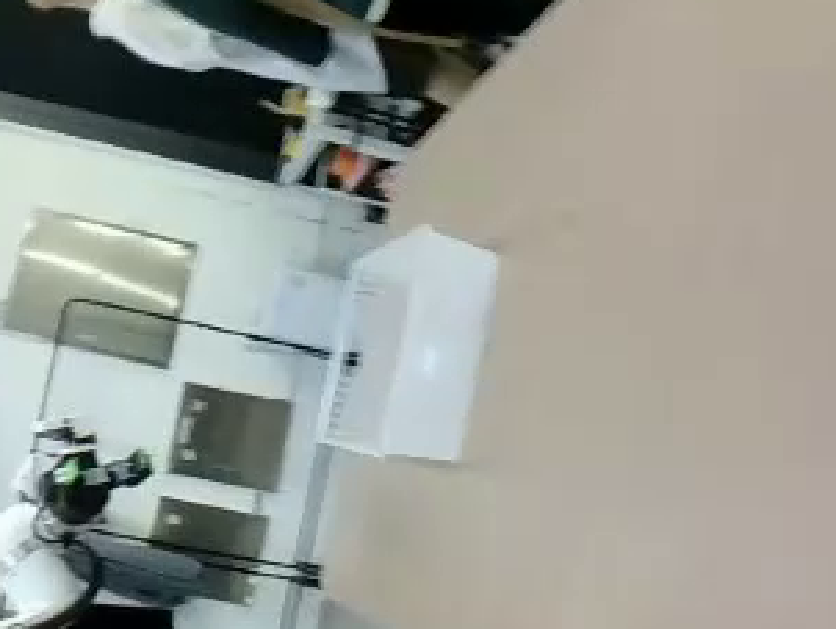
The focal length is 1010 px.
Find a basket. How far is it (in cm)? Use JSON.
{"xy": [416, 347], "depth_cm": 85.8}
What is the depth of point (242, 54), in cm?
246.6
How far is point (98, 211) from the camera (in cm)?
445.5
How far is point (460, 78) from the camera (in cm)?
272.2
